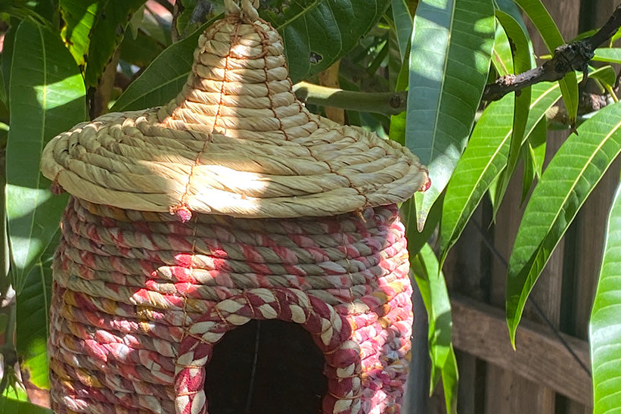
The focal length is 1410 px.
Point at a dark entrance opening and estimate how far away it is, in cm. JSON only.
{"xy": [265, 387], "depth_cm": 70.5}
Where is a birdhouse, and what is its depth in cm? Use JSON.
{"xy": [230, 298], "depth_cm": 55.8}
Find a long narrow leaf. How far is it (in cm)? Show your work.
Pixel: (29, 135)
Opposite edges: (19, 290), (45, 29)
Size in the image = √((45 - 19)² + (290 - 29)²) = 262 px
True size ≈ 12.3 cm
Distance from the camera = focal length · true size / size in the image = 1410 · 12.3 / 262 = 66.2 cm
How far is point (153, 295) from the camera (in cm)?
56.3
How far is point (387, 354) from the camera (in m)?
0.603
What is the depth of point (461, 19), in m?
0.639
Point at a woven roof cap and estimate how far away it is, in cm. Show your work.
Pixel: (232, 145)
Opposite edges: (52, 140), (417, 160)
Size in the image = √((417 - 52)² + (160 - 140)²) = 366 px
True size ≈ 14.9 cm
Distance from the camera = focal length · true size / size in the image = 1410 · 14.9 / 366 = 57.4 cm
